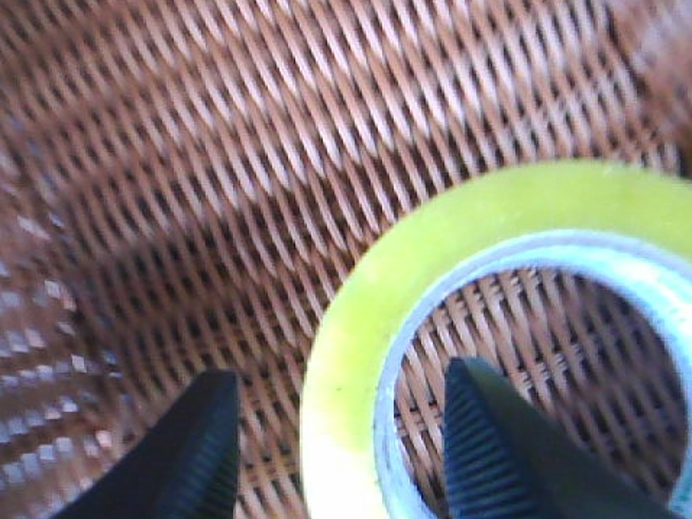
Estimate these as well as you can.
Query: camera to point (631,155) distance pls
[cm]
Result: I'd say 19.1 cm.
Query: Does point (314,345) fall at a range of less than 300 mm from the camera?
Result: Yes.
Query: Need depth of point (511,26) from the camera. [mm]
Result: 196 mm from the camera.
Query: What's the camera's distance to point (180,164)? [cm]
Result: Estimated at 20.4 cm.
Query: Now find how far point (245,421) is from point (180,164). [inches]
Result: Roughly 2.9 in in a straight line.
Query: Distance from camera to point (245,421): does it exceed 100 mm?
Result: Yes.
